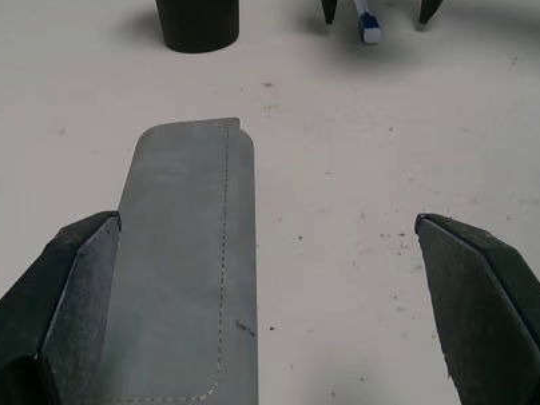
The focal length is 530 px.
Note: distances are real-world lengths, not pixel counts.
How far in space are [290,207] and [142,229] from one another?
0.252 feet

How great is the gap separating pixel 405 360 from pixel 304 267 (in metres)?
0.054

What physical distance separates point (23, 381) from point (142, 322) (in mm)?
99

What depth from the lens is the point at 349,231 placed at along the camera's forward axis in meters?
0.240

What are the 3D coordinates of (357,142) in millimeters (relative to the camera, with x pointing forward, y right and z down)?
(293, 48, -33)

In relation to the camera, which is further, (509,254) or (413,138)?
(413,138)

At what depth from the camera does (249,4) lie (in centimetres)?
47.8

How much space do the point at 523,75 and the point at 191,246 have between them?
0.255 m

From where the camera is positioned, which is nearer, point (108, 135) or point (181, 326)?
point (181, 326)

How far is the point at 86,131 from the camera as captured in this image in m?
0.317

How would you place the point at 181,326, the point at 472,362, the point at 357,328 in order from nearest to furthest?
the point at 472,362
the point at 181,326
the point at 357,328

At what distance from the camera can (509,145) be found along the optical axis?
0.283 m

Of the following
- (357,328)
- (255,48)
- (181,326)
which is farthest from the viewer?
(255,48)

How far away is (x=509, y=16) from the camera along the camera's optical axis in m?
0.417

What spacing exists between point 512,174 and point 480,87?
8.9cm

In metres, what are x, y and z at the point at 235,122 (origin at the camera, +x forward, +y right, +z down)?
(0.259, -0.017, -0.040)

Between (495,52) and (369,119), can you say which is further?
(495,52)

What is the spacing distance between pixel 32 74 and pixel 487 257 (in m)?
0.380

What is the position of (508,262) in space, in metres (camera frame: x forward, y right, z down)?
(0.096, 0.041, 0.010)

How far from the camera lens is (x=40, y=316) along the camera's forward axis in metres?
0.080

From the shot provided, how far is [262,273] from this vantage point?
0.729 feet

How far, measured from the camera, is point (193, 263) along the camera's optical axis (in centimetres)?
19.2

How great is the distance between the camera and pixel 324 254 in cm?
22.9
